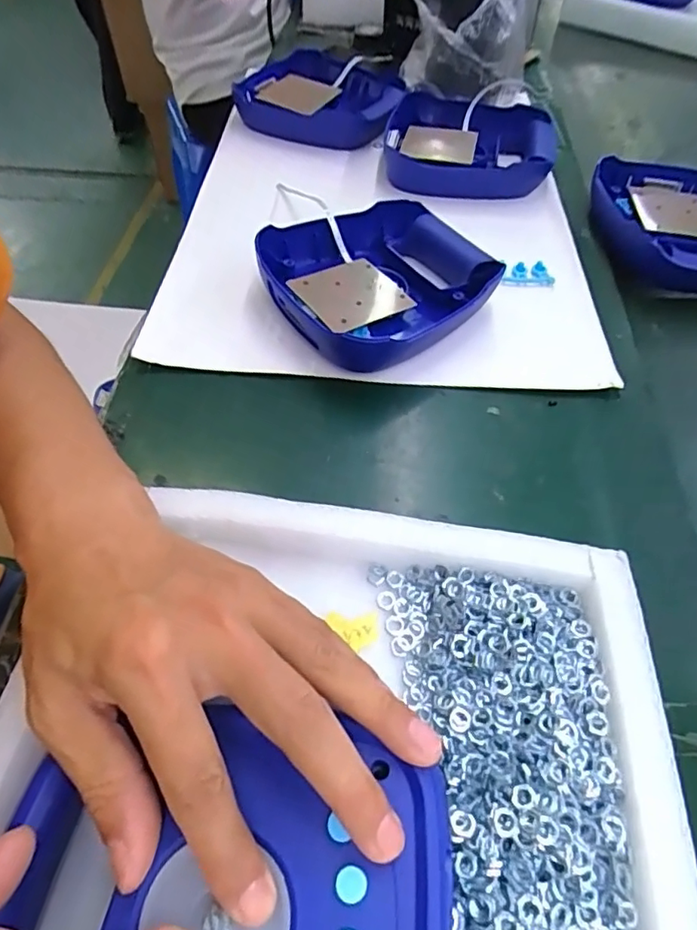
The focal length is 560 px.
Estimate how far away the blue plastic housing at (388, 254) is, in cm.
48.0
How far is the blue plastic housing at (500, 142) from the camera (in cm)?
65.1
